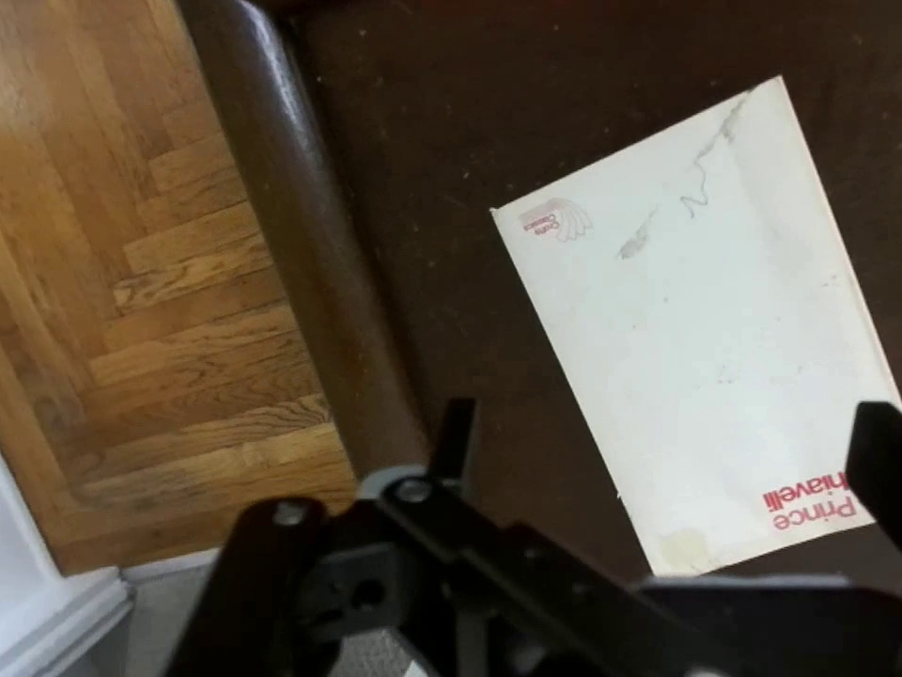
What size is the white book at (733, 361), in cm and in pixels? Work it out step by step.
Real size: about 19.1 cm
Edges: (635, 144), (813, 538)
Size in the image = sqrt((813 - 635)^2 + (538 - 144)^2) = 432 px
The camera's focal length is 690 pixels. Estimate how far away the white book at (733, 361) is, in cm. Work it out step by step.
Distance = focal length * real size / size in the image = 690 * 19.1 / 432 = 30.5 cm
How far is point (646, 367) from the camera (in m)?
0.304
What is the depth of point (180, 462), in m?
1.209
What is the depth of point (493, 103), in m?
0.286
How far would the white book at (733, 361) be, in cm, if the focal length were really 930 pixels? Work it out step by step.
Distance = focal length * real size / size in the image = 930 * 19.1 / 432 = 41.1 cm
